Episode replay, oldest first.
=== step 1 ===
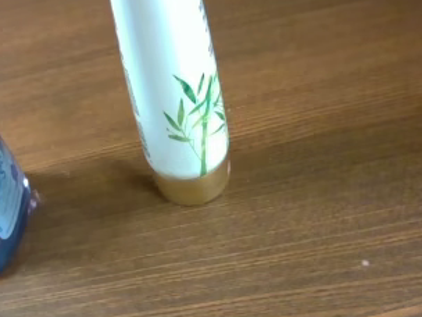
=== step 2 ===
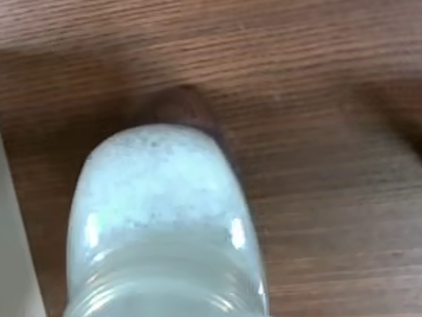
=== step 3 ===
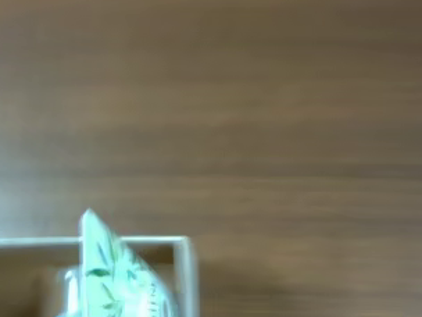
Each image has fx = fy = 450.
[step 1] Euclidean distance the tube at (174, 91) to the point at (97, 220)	4.2 inches.
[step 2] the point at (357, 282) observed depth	8.5 inches.
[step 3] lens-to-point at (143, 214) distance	15.5 inches.
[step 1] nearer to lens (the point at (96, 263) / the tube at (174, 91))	The tube at (174, 91).
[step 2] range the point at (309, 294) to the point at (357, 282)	0.9 inches.
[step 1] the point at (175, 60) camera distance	7.8 inches.
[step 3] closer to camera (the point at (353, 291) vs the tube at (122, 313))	The tube at (122, 313).
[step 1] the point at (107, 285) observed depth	9.4 inches.
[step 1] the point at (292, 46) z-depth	14.4 inches.
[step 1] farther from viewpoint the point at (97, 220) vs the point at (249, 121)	The point at (249, 121).
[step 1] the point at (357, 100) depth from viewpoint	12.4 inches.
